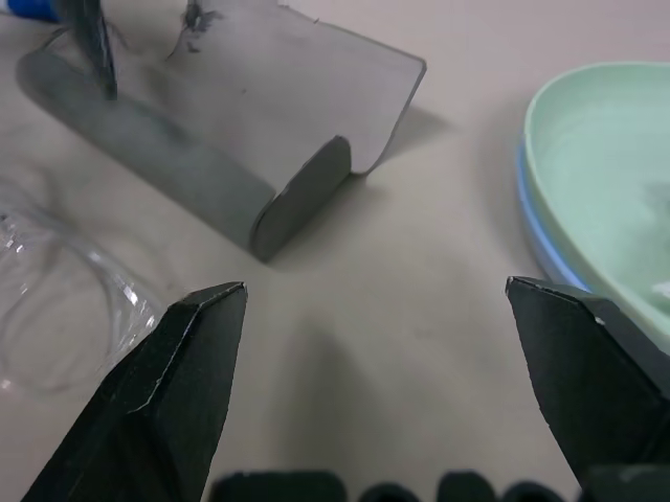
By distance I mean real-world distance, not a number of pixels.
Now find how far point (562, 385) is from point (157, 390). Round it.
approximately 0.07 m

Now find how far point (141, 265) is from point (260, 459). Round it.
approximately 0.08 m

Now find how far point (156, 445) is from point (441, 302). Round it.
approximately 0.11 m

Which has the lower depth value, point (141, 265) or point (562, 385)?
point (562, 385)

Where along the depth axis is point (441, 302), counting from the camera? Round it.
approximately 0.14 m

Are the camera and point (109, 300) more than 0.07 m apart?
yep

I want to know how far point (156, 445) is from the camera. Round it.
approximately 0.06 m

